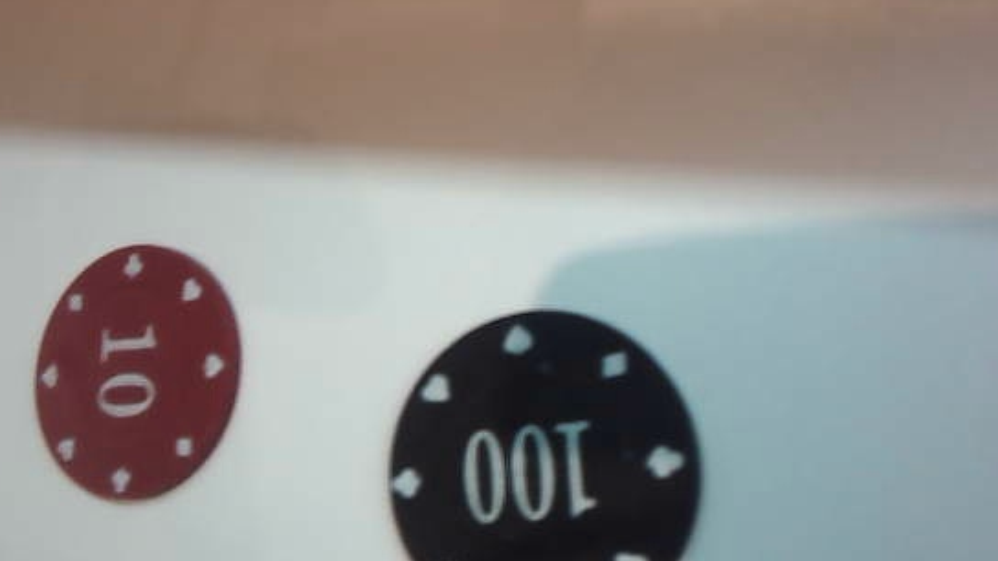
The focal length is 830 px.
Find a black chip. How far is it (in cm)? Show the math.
Position in the image: (547, 462)
Opposite edges: (406, 543), (684, 405)
Size in pixels = √((684 − 406)² + (543 − 405)²) = 310 px
True size ≈ 4.0 cm
Depth = focal length × true size ÷ size in pixels = 830 × 4.0 ÷ 310 = 10.7 cm
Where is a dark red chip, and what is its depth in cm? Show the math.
Position in the image: (140, 343)
Opposite edges: (138, 246), (138, 497)
Size in pixels = 497 − 246 = 251 px
True size ≈ 3.9 cm
Depth = focal length × true size ÷ size in pixels = 830 × 3.9 ÷ 251 = 12.9 cm
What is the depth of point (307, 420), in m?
0.117
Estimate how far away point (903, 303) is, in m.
0.089
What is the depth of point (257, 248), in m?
0.124
